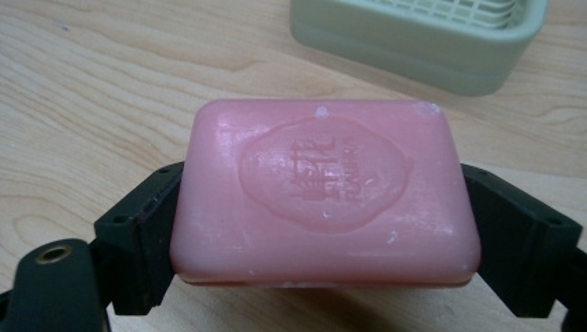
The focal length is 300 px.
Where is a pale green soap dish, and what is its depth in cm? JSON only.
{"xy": [452, 43], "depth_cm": 13.6}
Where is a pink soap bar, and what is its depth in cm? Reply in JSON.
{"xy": [323, 204], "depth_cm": 7.1}
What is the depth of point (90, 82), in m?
0.172
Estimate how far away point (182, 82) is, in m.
0.168
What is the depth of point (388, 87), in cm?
15.7
